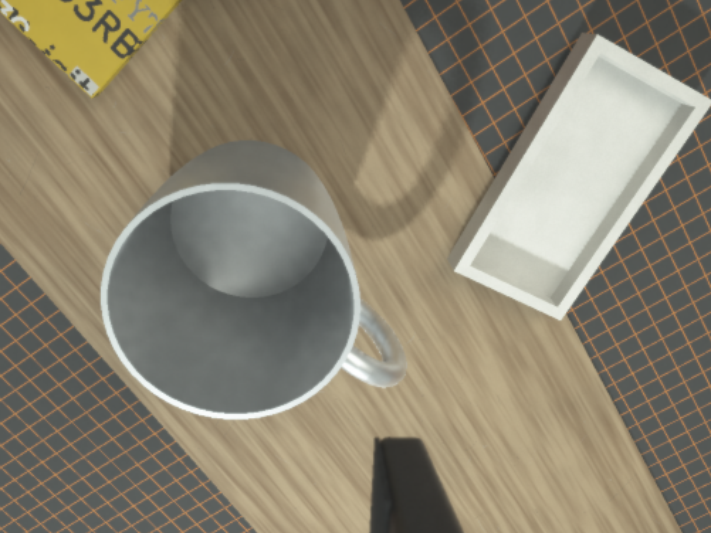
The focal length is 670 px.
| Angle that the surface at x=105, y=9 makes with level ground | 0° |
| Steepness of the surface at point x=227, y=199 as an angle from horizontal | 0° |
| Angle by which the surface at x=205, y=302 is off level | 85° |
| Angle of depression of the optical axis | 69° |
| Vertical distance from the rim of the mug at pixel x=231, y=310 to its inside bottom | 10cm |
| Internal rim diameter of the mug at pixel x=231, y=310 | 8cm |
